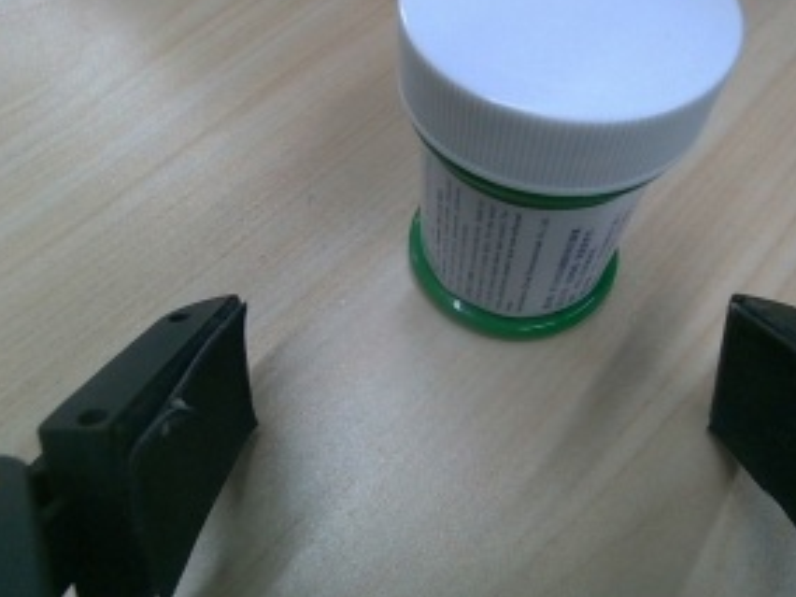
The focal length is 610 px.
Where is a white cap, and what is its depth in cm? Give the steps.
Position in the image: (570, 49)
Edge pixels: (402, 75), (727, 75)
Size in the image = 727 − 402 = 325 px
Real size ≈ 3.6 cm
Distance = focal length × real size ÷ size in the image = 610 × 3.6 ÷ 325 = 6.8 cm
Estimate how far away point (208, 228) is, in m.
0.12
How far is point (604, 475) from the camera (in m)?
0.10
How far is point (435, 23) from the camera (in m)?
0.07
